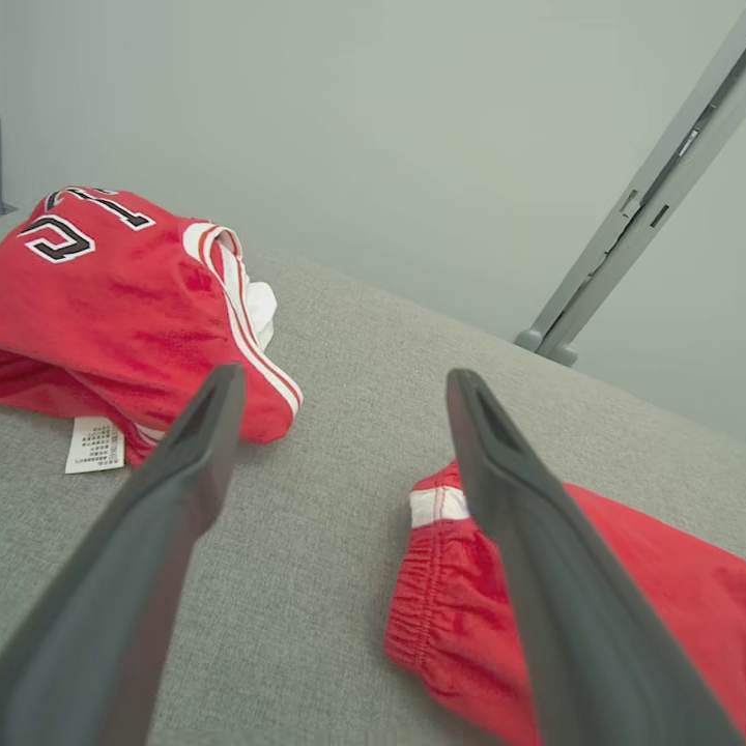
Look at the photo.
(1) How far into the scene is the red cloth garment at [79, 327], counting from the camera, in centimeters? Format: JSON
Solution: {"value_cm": 22.0}
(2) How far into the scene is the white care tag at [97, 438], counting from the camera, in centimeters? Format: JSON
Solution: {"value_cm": 23.9}
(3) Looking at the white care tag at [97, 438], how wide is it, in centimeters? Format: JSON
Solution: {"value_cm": 2.6}
